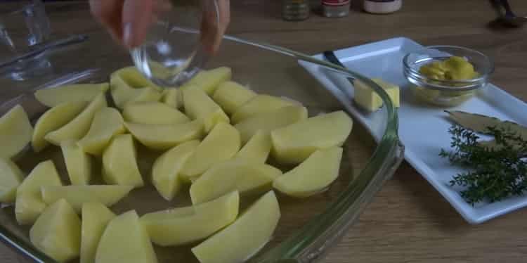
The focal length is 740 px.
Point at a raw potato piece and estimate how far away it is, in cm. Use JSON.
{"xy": [191, 221], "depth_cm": 56.7}
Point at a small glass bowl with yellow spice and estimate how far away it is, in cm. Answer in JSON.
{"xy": [447, 74], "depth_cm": 73.0}
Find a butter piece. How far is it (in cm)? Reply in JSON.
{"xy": [372, 97], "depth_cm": 66.4}
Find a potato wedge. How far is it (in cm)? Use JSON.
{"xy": [310, 136], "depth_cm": 63.7}
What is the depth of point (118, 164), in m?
0.638
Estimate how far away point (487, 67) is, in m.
0.747
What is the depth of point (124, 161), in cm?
64.2
